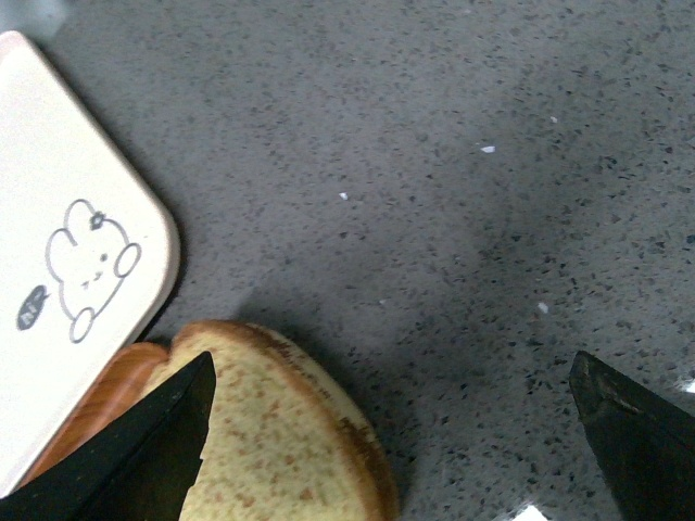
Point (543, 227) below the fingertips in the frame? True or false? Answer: false
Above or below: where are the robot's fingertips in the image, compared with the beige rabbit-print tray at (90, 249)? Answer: below
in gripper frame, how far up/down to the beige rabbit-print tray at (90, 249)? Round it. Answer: 4 centimeters down
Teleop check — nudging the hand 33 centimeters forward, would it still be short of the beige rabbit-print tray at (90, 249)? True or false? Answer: false
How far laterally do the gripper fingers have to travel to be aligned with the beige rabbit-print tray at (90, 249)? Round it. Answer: 15 centimeters left
